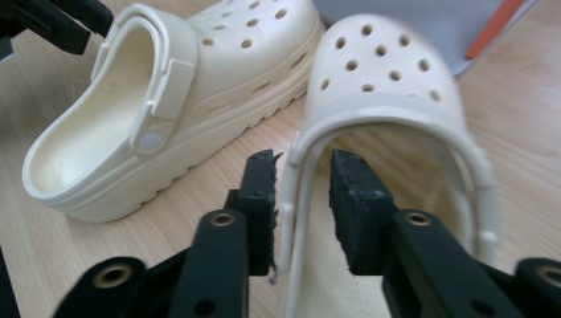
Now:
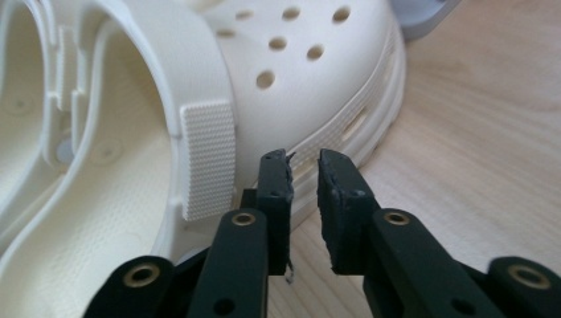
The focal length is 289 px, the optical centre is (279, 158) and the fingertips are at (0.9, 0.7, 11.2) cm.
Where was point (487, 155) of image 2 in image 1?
[502, 186]
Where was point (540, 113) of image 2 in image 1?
[541, 156]
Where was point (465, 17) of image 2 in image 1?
[483, 74]
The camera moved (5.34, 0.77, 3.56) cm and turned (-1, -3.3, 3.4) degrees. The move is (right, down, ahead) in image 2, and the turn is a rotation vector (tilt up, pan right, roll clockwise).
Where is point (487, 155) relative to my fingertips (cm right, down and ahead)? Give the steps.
Same point in image 1: (502, 186)
Lens distortion: small
Without the rotation = (502, 186) rotated by (1, 3.3, -3.4) degrees = (531, 168)
Disparity in x = 531 - 487 = 44 px
Pixels from centre = 531 - 279 = 252 px
Depth = (focal length · move right - pixels from centre · move ahead) / disparity = (289 · 5.34 - 252 · 3.56) / 44 = (1543.26 - 897.12) / 44 = 646.14 / 44 = 14.7 cm
Right of the camera = (x - centre x) · depth / focal length = (487 - 279) · 14.7 / 289 = 10.6 cm
Down from the camera = (y - centre y) · depth / focal length = (155 - 158) · 14.7 / 289 = -0.2 cm
Offset = (right, down, depth) - fingertips = (10.6, -0.2, 14.7) - (0.9, 0.7, 11.2) = (9.7, -0.9, 3.5) cm
Between the fingers? no
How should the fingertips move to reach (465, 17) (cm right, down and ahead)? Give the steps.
Same point in image 1: (483, 74)
Lens distortion: small
Without the rotation = (483, 74) rotated by (1, 3.3, -3.4) degrees = (504, 52)
Disparity in x = 504 - 465 = 39 px
Pixels from centre = 504 - 279 = 225 px
Depth = (focal length · move right - pixels from centre · move ahead) / disparity = (289 · 5.34 - 225 · 3.56) / 39 = (1543.26 - 801) / 39 = 742.26 / 39 = 19.0 cm
Right of the camera ≈ 12.4 cm
Down from the camera ≈ -9.3 cm
Offset = (right, down, depth) - fingertips = (12.4, -9.3, 19.0) - (0.9, 0.7, 11.2) = (11.5, -10.0, 7.8) cm
Between the fingers? no
